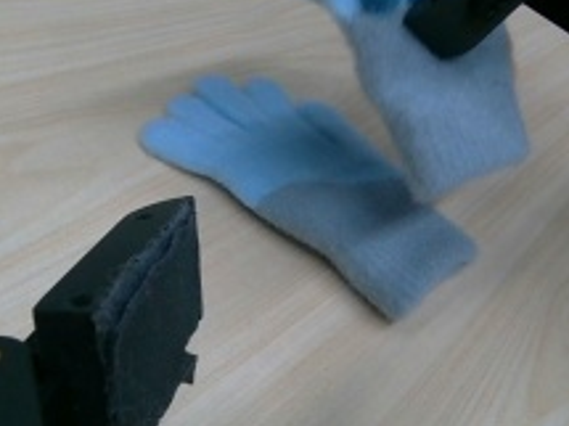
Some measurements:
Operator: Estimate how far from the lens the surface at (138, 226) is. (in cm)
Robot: about 8.8 cm
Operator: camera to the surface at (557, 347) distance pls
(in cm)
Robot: about 21.2 cm
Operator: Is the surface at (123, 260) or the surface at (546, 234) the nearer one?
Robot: the surface at (123, 260)
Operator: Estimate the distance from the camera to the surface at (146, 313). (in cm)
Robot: about 7.9 cm
